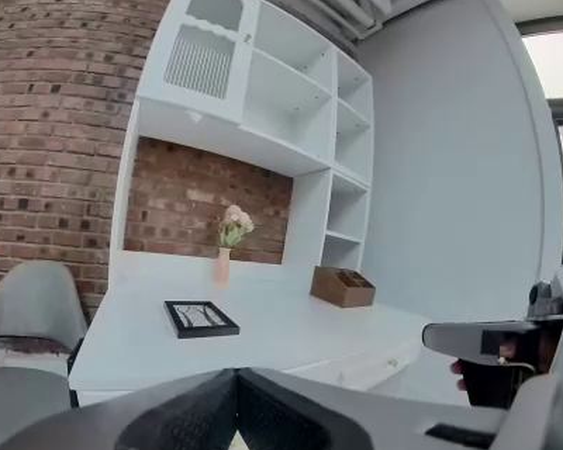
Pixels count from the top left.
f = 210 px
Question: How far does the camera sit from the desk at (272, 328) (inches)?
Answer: It's roughly 16.1 in from the lens.

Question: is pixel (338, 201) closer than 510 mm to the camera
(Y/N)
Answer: N

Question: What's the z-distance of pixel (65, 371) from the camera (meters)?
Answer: The camera is 0.406 m from pixel (65, 371).

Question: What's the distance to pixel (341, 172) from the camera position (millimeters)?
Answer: Approximately 912 mm.

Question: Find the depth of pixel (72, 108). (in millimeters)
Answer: It's 545 mm away.

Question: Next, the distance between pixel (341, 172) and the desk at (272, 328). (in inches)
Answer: I'd say 28.1 in.

